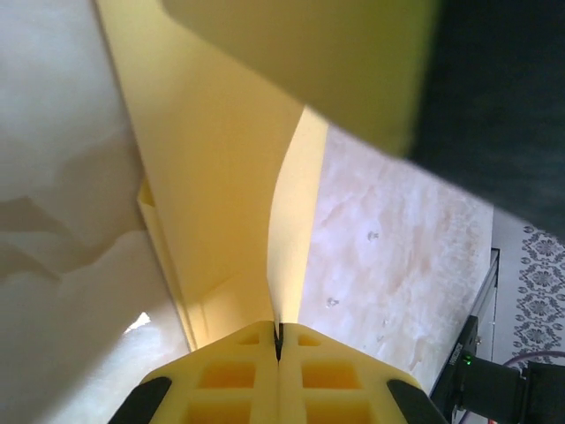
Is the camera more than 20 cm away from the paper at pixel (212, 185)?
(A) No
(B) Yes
(A)
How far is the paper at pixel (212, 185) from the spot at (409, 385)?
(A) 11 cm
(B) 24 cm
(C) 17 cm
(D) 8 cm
(D)
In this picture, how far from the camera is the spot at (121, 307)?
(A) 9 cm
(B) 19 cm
(A)
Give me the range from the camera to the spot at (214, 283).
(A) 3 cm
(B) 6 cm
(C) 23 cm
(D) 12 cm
(D)
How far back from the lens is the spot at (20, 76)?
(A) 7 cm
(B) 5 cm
(A)
